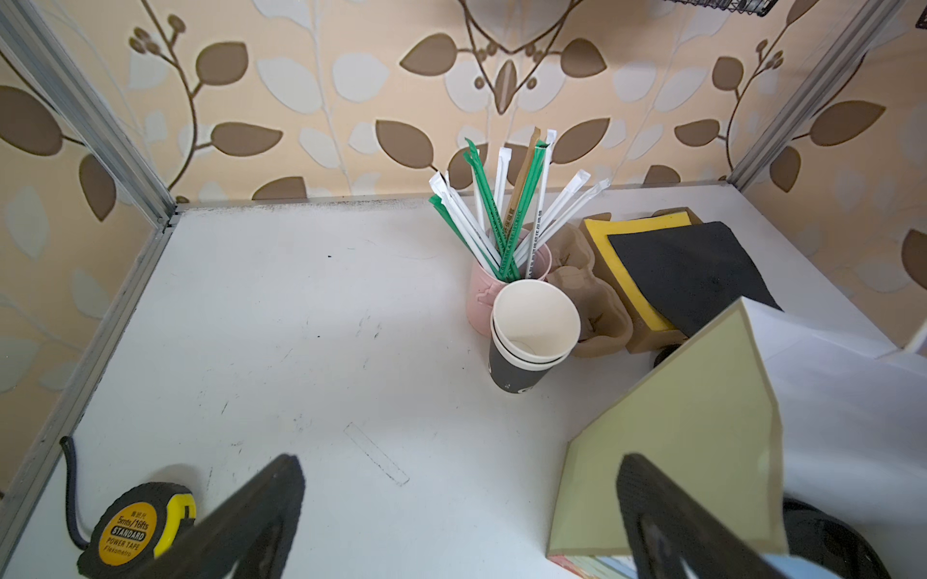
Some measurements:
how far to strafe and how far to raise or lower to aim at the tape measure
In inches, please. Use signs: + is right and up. [-10.6, -7.9]
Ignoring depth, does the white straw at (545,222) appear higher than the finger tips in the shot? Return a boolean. true
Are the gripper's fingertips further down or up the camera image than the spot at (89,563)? up
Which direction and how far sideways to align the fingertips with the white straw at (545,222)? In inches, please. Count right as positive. 4.1
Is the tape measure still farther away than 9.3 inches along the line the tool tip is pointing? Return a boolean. false
